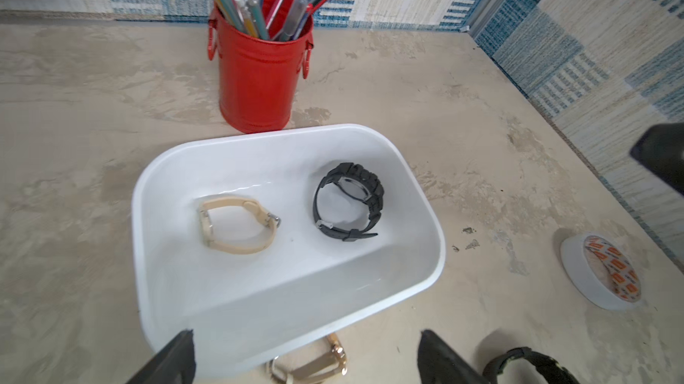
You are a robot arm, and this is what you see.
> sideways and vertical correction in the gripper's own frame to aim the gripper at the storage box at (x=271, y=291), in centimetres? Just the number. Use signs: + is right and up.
-3.3, -8.6
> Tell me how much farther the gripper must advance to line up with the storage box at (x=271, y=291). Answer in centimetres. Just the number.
10.6
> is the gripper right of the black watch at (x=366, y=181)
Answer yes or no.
No.
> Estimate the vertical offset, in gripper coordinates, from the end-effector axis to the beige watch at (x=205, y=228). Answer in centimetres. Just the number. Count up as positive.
-4.0
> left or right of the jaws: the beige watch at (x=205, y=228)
left
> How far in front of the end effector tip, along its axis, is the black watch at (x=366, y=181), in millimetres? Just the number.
181
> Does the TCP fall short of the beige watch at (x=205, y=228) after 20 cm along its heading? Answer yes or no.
No.
